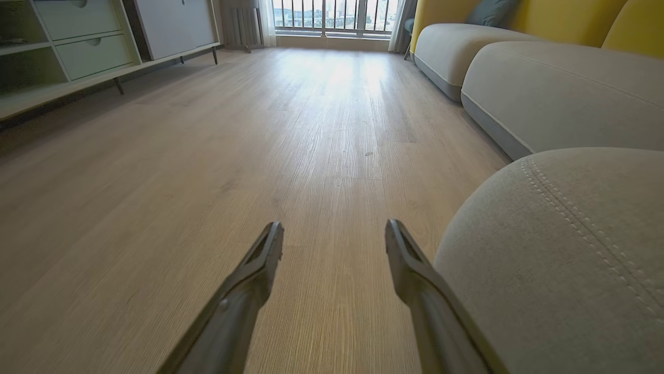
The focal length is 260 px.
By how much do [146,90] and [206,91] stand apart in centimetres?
39.6

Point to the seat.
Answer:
(559, 260)

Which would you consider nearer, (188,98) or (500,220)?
(500,220)

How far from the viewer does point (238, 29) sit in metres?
2.86

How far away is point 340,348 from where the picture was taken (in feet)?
1.36

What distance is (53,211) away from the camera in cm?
67.4

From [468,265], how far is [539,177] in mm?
104

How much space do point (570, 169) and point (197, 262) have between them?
62.1cm

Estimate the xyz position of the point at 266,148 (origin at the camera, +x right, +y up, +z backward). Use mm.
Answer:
(-249, 146, -988)

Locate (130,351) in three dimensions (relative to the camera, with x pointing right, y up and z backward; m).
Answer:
(-0.323, -0.266, -0.401)

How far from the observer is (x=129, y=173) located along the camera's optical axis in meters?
0.83

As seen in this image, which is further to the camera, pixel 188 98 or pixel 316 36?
pixel 316 36

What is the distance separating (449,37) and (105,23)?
1824 millimetres

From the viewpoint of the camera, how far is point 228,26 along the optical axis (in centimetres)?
284.6

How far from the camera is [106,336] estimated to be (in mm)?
417

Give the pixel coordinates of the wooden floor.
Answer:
(259,130)

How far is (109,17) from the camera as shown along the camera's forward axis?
1195mm

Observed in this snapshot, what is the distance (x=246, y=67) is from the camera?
216.2 centimetres

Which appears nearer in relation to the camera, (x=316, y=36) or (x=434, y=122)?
(x=434, y=122)
